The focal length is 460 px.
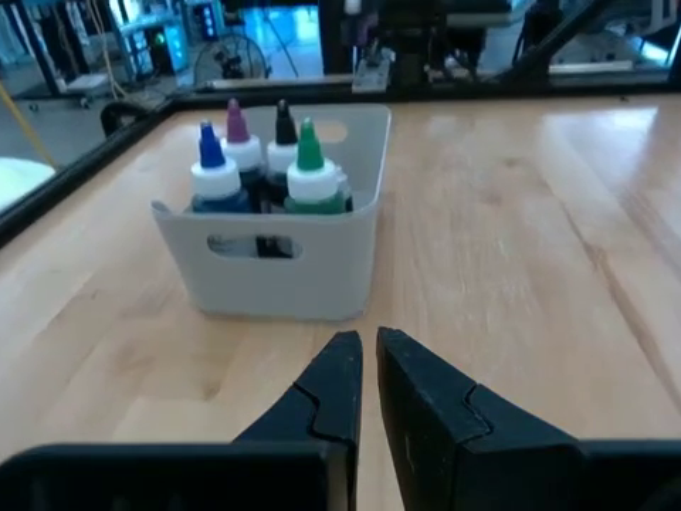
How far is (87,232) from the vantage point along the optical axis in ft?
1.370

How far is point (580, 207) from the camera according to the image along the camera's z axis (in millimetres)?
396

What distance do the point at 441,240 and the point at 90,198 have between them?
0.366 m

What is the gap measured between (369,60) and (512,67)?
219 mm

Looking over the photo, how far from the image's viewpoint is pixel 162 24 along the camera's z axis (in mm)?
3878

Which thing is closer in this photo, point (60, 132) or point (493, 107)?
point (493, 107)

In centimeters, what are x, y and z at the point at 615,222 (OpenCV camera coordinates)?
(21.9, -2.7, 37.5)

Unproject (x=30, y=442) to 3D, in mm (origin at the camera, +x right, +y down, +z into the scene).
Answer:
(-163, 98, 232)

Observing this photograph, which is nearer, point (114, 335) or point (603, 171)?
point (114, 335)

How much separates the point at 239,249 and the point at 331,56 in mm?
882

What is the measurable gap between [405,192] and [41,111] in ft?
14.042

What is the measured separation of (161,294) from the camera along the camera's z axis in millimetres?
332

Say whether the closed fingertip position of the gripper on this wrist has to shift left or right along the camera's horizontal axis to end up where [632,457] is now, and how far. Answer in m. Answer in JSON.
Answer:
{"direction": "right", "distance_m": 0.017}

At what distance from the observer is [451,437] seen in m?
0.062

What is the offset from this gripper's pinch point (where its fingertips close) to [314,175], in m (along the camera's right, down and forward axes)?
(-0.020, -0.063, 0.139)

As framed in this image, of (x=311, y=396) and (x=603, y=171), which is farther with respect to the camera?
(x=603, y=171)

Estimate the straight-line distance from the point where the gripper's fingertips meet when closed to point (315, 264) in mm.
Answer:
157

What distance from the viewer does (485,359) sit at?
26.3 cm

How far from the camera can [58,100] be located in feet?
12.619

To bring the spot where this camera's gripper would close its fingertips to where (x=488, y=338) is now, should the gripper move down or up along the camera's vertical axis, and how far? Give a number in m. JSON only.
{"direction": "down", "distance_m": 0.029}

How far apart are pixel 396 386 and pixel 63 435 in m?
0.227

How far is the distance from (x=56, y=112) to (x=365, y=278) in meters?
4.243

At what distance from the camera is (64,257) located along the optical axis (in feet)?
1.253

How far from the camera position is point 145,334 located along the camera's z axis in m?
0.297

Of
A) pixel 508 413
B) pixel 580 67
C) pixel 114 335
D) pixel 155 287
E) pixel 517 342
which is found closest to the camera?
pixel 508 413

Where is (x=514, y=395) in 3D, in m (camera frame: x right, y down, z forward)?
(0.090, 0.073, 0.241)

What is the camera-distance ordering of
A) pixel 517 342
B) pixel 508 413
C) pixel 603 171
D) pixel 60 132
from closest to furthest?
pixel 508 413
pixel 517 342
pixel 603 171
pixel 60 132
